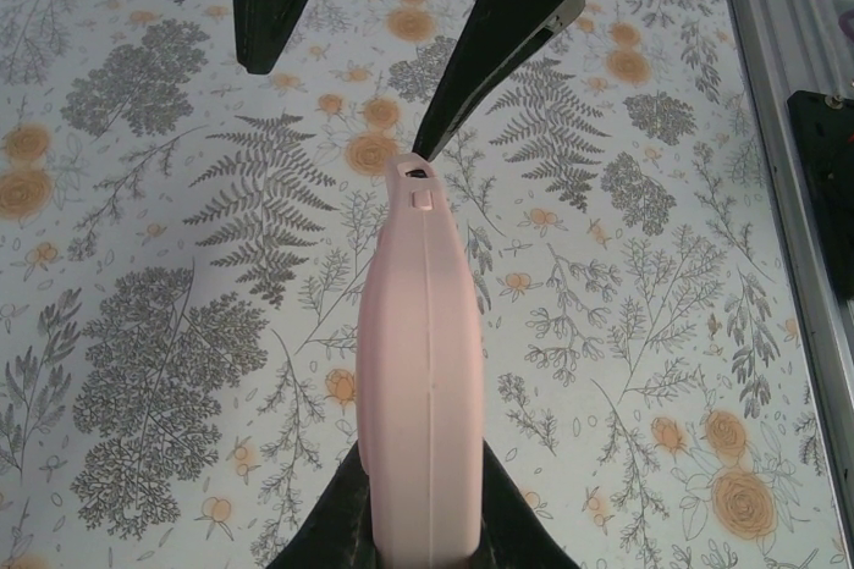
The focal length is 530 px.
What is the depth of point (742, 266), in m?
0.39
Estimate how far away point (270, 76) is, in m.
0.41
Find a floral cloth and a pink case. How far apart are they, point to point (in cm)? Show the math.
Floral cloth: pixel (139, 197), depth ≈ 35.5 cm
Pink case: pixel (420, 355), depth ≈ 5.9 cm
Difference across the image ≈ 19.4 cm
Depth difference = 35.5 - 5.9 = 29.6 cm
Distance = √(difference across the image² + depth difference²) = √(19.4² + 29.6²) = 35.4 cm
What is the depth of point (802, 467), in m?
0.33
